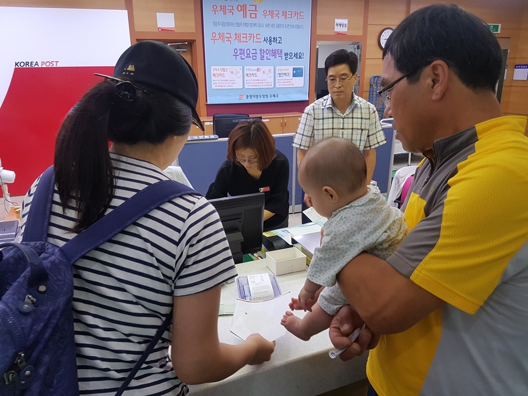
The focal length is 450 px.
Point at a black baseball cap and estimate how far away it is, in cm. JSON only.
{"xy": [159, 72], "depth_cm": 94.7}
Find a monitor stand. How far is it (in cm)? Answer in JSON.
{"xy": [235, 245], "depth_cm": 173.4}
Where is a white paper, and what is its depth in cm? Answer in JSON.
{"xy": [260, 317], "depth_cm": 132.9}
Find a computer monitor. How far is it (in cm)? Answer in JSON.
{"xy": [242, 222], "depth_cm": 173.1}
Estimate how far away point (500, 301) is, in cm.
88.7
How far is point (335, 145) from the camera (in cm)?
110.4
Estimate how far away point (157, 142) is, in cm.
95.9
